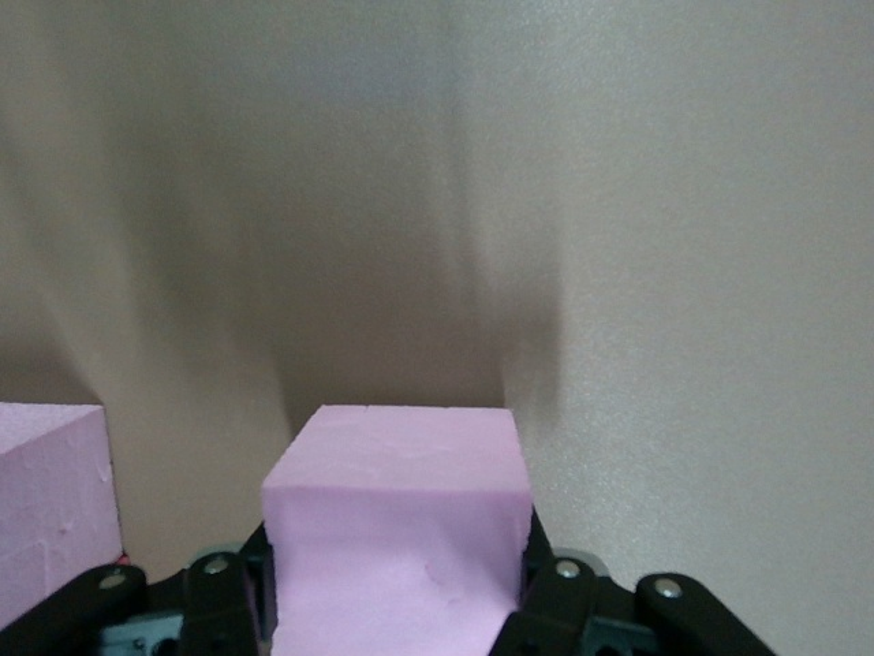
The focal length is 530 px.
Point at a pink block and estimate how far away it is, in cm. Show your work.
Pixel: (399, 506)
Edges: (268, 530), (527, 530)
Apparent size = 527 − 268 = 259 px
Physical size ≈ 6.0 cm
Depth = focal length × physical size ÷ apparent size = 530 × 6.0 ÷ 259 = 12.3 cm
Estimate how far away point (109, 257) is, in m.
0.184
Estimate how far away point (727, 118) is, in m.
0.161
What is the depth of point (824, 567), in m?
0.183
